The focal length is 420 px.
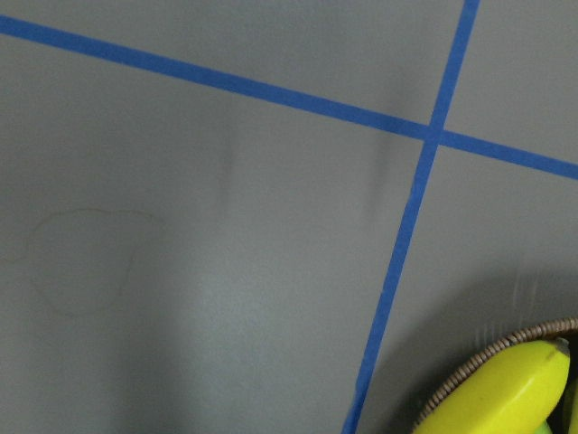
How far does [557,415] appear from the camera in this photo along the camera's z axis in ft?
0.852

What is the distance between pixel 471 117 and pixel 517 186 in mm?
59

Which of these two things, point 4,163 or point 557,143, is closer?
point 4,163

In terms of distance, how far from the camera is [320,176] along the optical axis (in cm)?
26.5

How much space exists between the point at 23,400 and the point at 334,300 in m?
0.209

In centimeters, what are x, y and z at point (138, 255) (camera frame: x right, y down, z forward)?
(-9.4, 2.5, 25.9)

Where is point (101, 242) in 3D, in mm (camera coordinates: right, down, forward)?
(-115, 17, 255)

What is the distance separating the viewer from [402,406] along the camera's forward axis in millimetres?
298

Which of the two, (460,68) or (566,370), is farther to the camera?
(460,68)

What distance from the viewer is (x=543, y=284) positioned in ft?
0.972

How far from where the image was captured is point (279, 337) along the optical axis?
0.913ft

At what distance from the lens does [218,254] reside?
0.869 ft

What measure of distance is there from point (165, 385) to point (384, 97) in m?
0.234

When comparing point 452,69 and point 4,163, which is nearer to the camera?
point 4,163

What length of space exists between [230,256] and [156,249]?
0.151 feet

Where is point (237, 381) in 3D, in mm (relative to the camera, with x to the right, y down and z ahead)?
(-35, 111, 279)

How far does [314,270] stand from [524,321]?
16.0 centimetres

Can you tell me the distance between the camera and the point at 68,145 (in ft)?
0.801

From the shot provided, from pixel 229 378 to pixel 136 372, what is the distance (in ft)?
0.197

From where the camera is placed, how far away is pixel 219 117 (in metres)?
0.252

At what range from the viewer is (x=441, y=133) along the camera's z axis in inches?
10.65
